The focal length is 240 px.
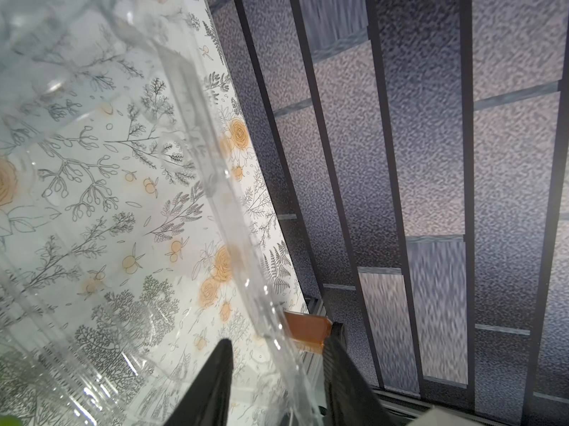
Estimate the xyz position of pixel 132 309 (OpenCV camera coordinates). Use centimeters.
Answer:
(-13.2, 7.9, 20.2)

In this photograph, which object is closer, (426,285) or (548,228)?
(548,228)

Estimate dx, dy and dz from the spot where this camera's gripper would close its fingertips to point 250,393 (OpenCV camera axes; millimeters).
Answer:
(-44, 182, 232)

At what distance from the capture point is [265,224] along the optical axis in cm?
39.0

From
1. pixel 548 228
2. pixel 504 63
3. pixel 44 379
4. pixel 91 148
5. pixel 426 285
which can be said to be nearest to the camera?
pixel 44 379

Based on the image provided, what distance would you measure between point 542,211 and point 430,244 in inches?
5.21

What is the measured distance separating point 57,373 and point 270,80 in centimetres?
40.1

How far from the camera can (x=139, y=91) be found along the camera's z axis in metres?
0.220

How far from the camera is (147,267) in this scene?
21.6 cm

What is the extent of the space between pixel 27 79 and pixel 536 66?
0.458 metres

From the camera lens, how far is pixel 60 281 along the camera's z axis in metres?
0.162

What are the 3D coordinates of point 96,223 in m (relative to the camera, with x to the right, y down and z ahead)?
(-0.149, 0.007, 0.183)

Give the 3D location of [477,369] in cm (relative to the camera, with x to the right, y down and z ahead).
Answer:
(37.3, 28.5, 48.2)

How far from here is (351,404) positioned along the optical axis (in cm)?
6.3

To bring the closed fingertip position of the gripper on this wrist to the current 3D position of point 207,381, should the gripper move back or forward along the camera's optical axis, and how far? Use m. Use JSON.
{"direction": "back", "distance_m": 0.026}

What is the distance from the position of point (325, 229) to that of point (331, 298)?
6.98 inches

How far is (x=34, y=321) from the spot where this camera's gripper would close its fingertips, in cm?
16.9

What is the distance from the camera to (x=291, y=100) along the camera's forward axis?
38.5 centimetres

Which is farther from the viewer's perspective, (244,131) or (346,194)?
(346,194)

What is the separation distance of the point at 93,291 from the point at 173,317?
7.9 cm

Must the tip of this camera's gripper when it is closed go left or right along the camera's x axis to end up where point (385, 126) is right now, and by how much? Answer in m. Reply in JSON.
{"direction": "right", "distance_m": 0.147}

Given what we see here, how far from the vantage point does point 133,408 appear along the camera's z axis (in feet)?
0.650

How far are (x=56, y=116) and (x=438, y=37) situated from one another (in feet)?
1.259

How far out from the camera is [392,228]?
1.361 feet

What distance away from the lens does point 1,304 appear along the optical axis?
13.7cm

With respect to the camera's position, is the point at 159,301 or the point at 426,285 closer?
the point at 159,301

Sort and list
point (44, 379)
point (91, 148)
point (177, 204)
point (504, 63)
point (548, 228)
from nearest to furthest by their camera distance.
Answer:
point (44, 379)
point (91, 148)
point (177, 204)
point (504, 63)
point (548, 228)
